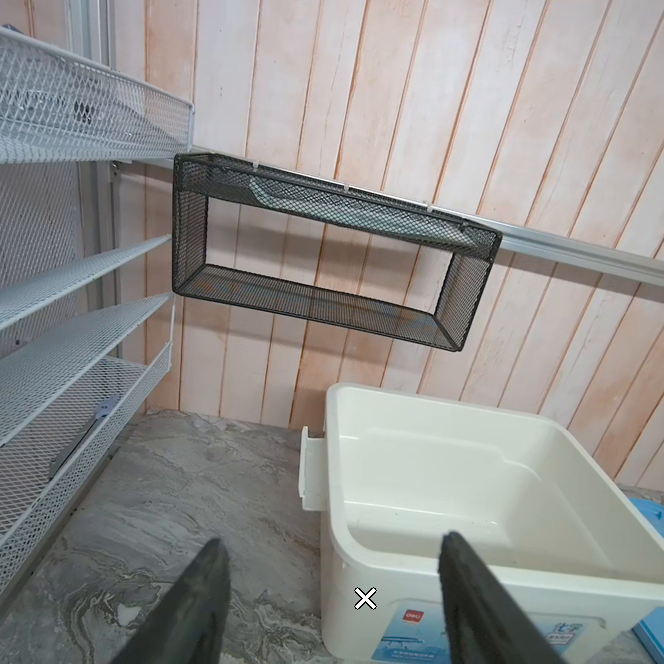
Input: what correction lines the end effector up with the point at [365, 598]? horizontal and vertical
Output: right 29 millimetres, then down 228 millimetres
